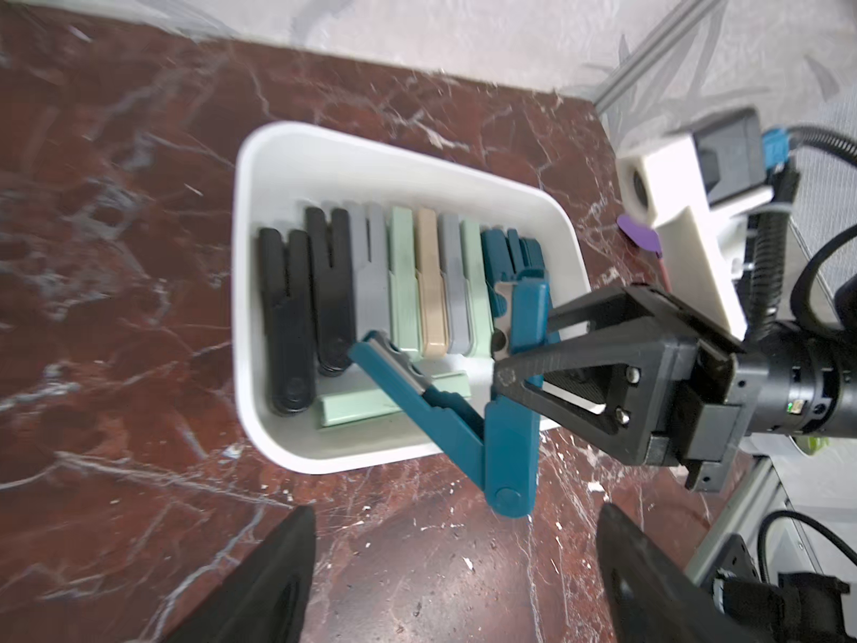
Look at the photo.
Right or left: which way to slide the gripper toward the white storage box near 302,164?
Left.
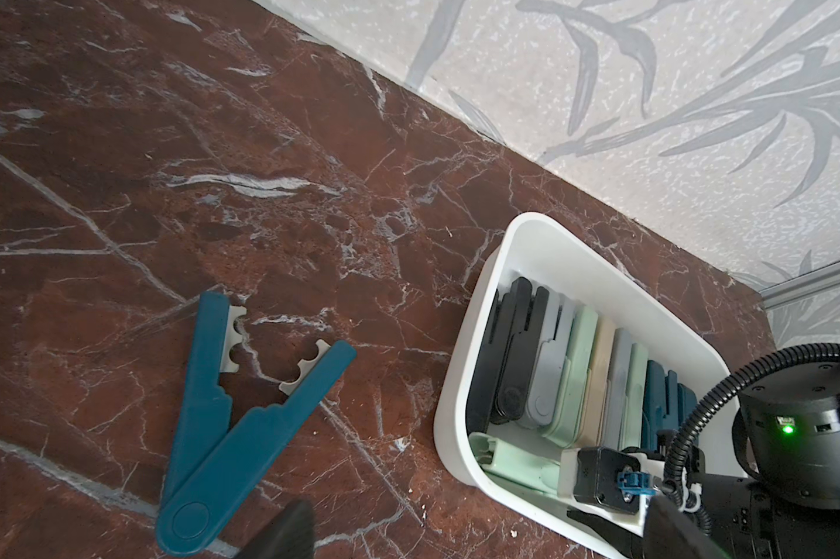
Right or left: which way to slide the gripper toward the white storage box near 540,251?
Right.
